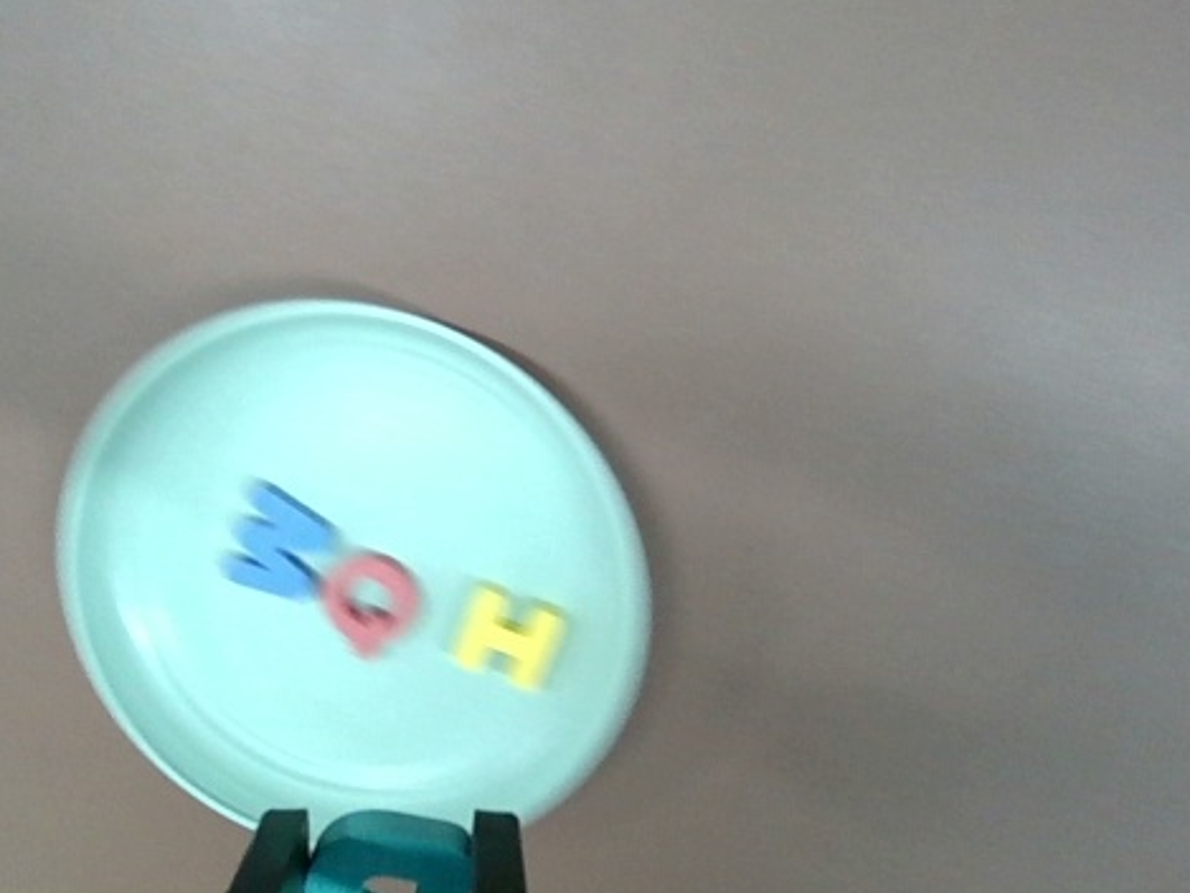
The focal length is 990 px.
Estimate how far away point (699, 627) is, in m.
0.34
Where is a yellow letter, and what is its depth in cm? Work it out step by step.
Position in the image: (488, 630)
Opposite edges: (465, 621), (553, 652)
Size in pixels = sqrt((553 - 465)**2 + (652 - 621)**2) = 93 px
Physical size ~ 3.2 cm
Depth = focal length * physical size / size in pixels = 990 * 3.2 / 93 = 34.1 cm
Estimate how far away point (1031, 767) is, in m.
0.34
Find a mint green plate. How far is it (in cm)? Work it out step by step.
Position in the image: (432, 457)
Opposite edges: (59, 565), (645, 565)
Size in pixels = 645 - 59 = 586 px
Physical size ~ 20.0 cm
Depth = focal length * physical size / size in pixels = 990 * 20.0 / 586 = 33.8 cm
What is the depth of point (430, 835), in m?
0.15
